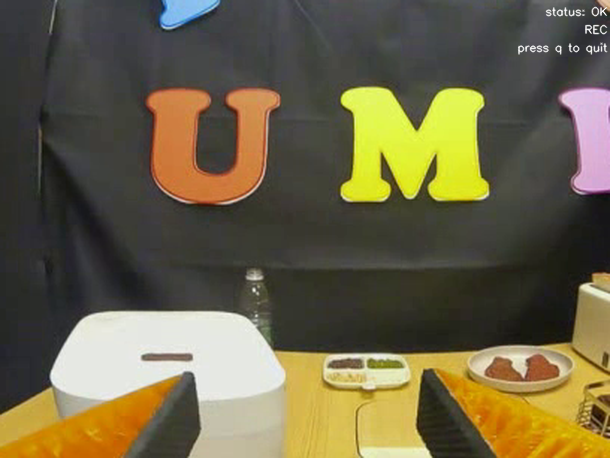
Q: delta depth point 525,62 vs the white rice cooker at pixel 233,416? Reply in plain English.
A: Along the optical axis, point 525,62 is offset behind the white rice cooker at pixel 233,416 by 60.6 cm.
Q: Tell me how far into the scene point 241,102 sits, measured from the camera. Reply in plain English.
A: Measured from the camera, point 241,102 is 108.0 cm away.
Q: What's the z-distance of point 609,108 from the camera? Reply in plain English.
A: Point 609,108 lies at roughly 97.4 cm from the camera.
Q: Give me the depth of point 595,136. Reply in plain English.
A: The camera sees point 595,136 at a depth of 98.7 cm.
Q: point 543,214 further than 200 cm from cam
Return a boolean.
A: false
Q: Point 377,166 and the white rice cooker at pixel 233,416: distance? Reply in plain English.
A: The actual distance between point 377,166 and the white rice cooker at pixel 233,416 is close to 79.0 cm.
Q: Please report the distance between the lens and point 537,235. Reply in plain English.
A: The camera sees point 537,235 at a depth of 102.1 cm.
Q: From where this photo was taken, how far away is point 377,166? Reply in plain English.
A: The camera is separated from point 377,166 by 107.2 cm.
